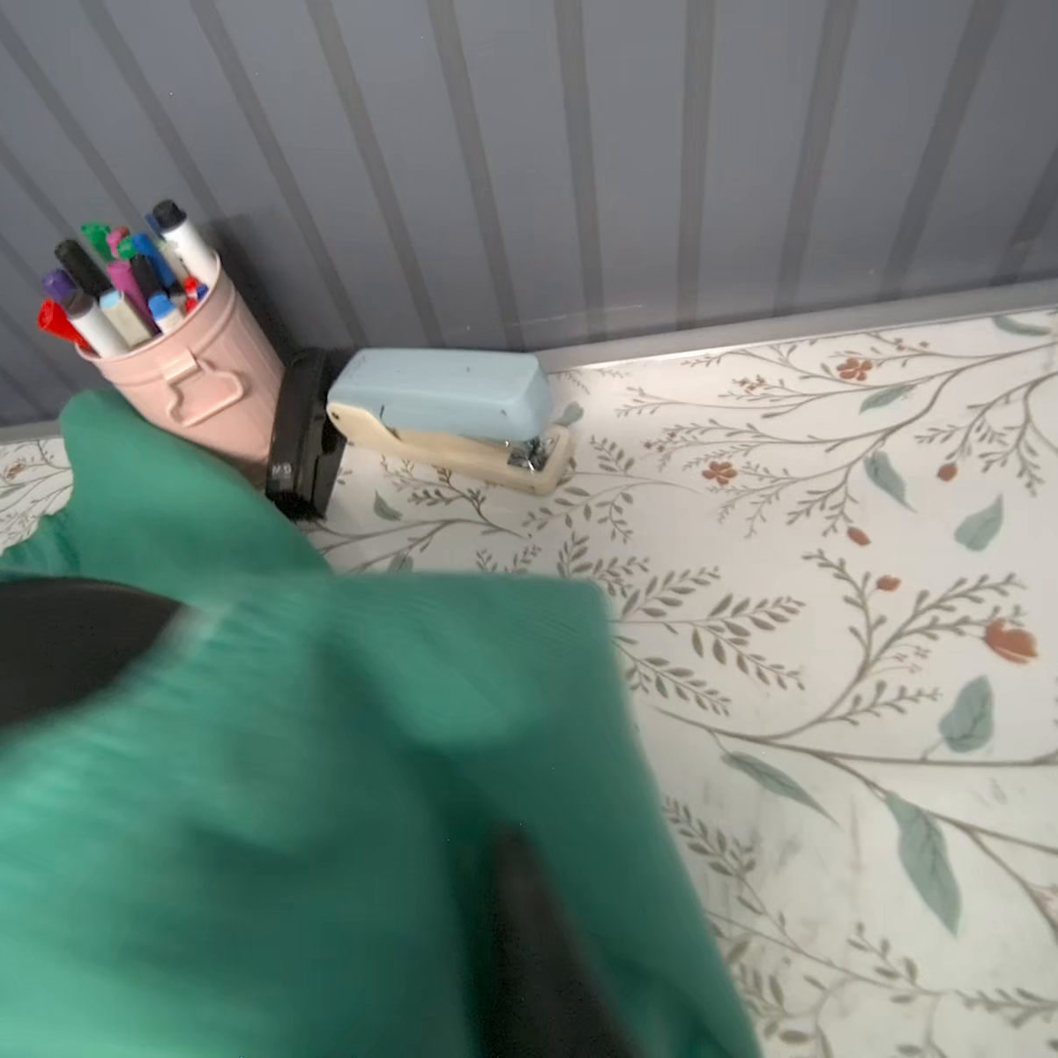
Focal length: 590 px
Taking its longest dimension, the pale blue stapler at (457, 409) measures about 14.1 cm.
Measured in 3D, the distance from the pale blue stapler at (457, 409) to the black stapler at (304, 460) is 10.2 cm.
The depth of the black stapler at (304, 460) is 35.2 cm.
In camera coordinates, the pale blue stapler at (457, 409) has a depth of 30.8 cm.
